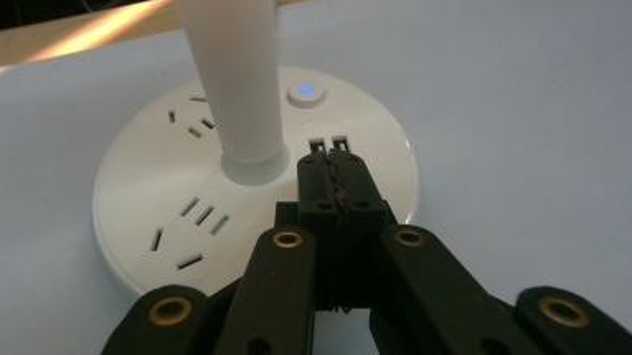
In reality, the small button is 1.5 cm wide.
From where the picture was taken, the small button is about 14.7 cm away.
